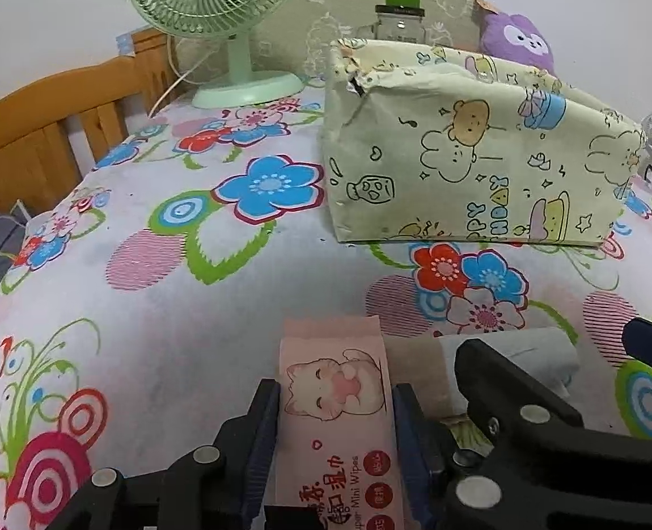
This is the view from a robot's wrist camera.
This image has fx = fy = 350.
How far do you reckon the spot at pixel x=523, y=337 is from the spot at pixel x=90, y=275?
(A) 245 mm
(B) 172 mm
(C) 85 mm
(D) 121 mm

A

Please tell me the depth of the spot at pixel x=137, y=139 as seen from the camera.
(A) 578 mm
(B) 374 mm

B

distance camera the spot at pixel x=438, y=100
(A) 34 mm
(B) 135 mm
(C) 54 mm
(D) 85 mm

B

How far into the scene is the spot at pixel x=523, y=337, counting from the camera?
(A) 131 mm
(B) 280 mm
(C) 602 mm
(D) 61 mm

A

